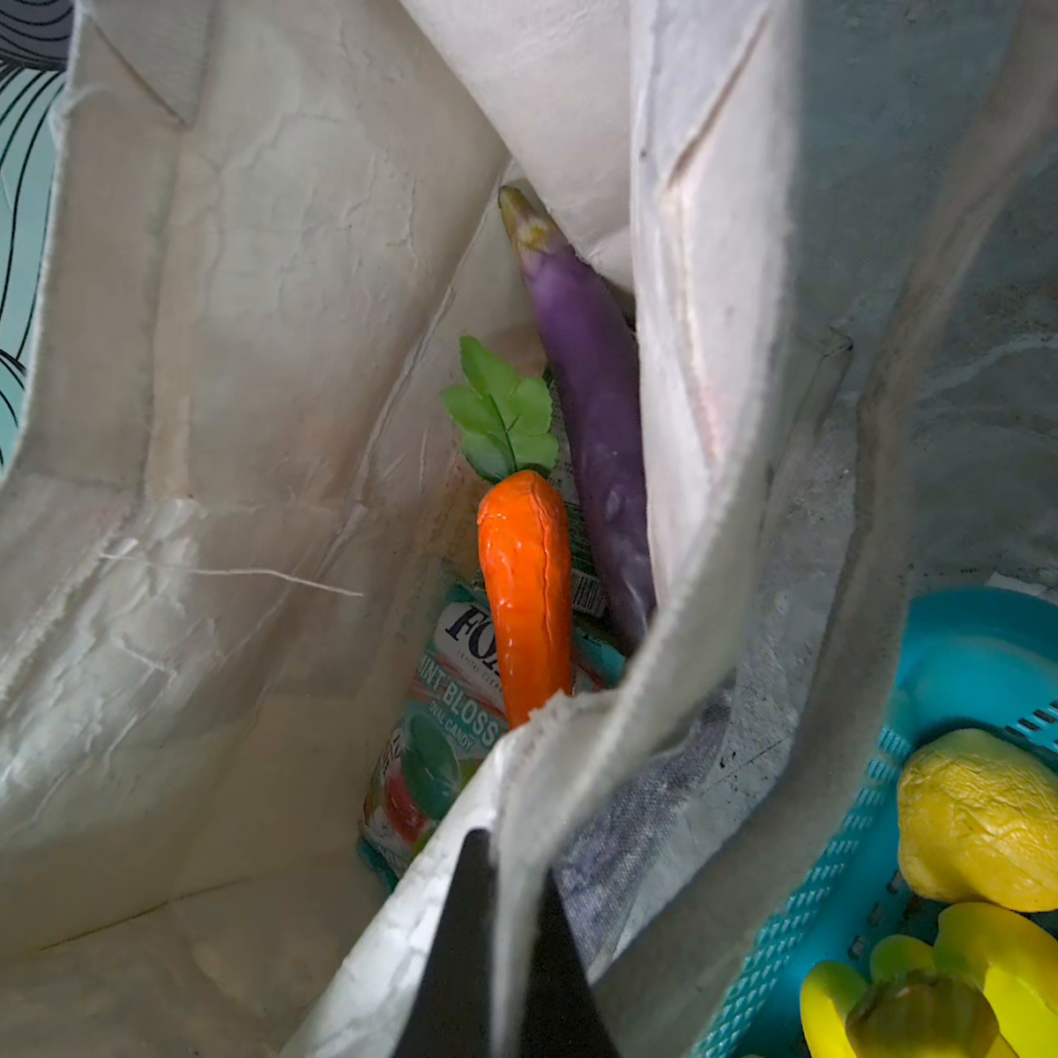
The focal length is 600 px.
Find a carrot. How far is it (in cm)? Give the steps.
Pixel: (519, 516)
Opposite edges: (490, 601), (570, 595)
Size in pixels = sqrt((570 - 490)^2 + (601 - 595)^2) = 80 px
True size ≈ 3.3 cm
Distance = focal length * true size / size in pixels = 600 * 3.3 / 80 = 24.8 cm
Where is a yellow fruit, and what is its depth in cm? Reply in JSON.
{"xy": [996, 824], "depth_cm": 19.8}
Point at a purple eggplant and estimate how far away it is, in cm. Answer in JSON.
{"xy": [578, 317], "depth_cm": 23.9}
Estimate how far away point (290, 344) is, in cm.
20.9
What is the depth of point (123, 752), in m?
0.208
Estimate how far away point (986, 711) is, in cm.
21.6
